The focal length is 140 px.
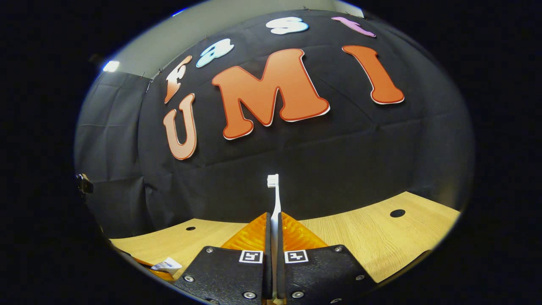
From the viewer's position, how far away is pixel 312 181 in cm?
38.2

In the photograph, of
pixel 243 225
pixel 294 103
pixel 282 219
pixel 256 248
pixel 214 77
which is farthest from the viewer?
pixel 243 225

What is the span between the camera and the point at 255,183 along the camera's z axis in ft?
1.414

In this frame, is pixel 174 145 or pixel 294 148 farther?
pixel 174 145

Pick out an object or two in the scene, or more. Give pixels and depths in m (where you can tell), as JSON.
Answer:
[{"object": "white toothbrush", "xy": [277, 201]}, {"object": "desktop", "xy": [360, 241], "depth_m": 0.205}]

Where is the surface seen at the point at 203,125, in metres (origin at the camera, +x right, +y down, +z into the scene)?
(-0.251, -0.128, 0.442)

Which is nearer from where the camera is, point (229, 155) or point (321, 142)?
point (321, 142)

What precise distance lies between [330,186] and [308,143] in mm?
160

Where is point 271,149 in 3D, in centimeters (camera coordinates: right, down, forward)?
(-0.1, -2.3, 39.4)

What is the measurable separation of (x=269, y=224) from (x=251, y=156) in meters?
0.317

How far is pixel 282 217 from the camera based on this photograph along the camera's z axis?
4.94 inches

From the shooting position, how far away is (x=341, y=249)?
58mm

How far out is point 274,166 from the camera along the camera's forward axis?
403mm

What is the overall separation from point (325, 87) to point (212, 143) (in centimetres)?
42.2

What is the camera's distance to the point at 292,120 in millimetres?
358

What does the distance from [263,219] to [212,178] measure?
0.412 m

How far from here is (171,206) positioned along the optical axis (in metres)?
0.538

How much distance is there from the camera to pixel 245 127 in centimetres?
39.9
